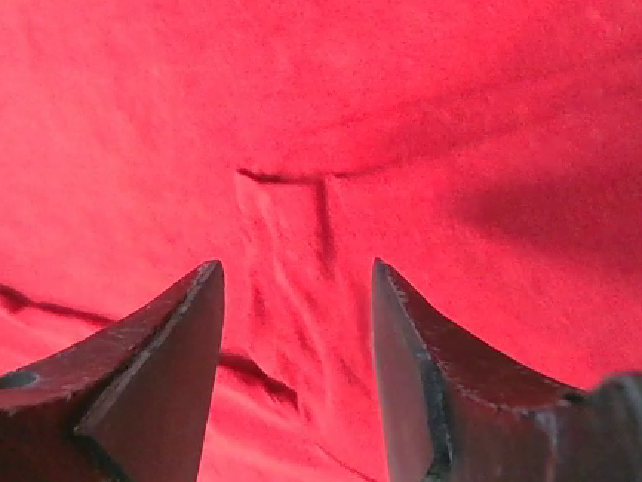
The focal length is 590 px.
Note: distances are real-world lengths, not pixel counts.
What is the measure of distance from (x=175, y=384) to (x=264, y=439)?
165mm

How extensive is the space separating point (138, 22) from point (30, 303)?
19.6cm

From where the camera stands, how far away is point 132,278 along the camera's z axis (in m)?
0.267

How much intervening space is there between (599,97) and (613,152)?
14mm

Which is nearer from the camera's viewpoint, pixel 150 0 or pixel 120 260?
pixel 150 0

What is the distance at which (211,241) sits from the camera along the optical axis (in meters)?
0.228

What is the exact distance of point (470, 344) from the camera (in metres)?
0.093

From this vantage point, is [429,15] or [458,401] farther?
[429,15]

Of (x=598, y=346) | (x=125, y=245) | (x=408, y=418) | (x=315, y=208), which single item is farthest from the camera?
(x=125, y=245)

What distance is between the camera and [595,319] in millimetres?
157

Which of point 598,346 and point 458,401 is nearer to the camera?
point 458,401

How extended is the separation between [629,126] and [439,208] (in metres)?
0.054

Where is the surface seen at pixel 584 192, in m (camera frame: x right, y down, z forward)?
(0.066, -0.012, 0.145)

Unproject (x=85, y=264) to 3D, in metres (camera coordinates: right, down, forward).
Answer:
(-0.115, 0.011, 0.284)

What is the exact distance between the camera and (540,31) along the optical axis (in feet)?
0.448

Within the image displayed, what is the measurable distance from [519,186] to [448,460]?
0.105 meters

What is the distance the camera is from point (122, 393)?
76mm

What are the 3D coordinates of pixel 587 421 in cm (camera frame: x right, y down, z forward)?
(1.7, 1.2, 3.8)

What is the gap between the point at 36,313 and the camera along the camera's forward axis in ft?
1.080

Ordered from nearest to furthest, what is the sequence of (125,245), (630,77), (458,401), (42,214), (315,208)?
(458,401) < (630,77) < (315,208) < (125,245) < (42,214)

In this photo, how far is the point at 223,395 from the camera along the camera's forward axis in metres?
0.261

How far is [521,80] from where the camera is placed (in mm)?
143

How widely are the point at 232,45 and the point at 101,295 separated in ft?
0.511
